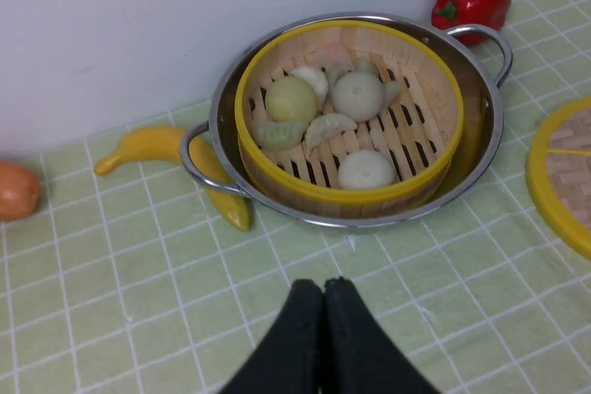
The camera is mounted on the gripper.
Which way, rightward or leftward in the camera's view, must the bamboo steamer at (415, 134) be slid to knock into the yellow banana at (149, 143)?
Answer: leftward
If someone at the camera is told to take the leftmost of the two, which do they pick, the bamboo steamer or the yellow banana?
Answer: the yellow banana
